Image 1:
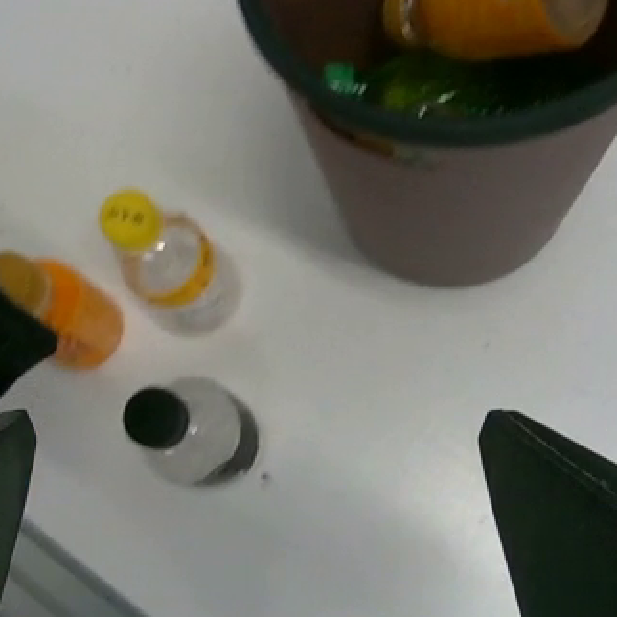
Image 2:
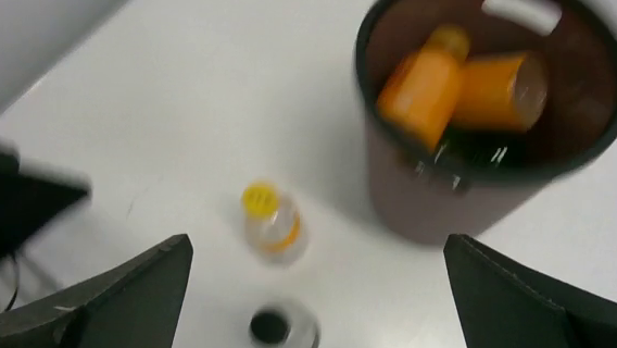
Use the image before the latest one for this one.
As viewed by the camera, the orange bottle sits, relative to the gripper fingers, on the left.
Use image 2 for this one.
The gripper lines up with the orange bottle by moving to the right.
